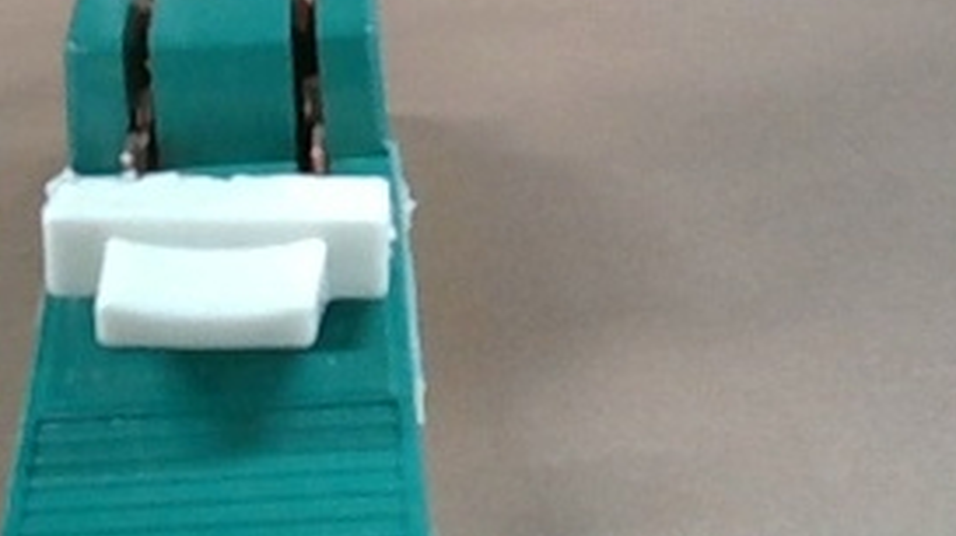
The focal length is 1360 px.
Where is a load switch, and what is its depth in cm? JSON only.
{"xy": [218, 429], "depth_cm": 14.3}
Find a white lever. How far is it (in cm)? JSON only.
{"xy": [211, 253], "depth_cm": 15.4}
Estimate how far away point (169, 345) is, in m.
0.148
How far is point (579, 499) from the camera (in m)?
0.170
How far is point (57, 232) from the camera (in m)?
0.159
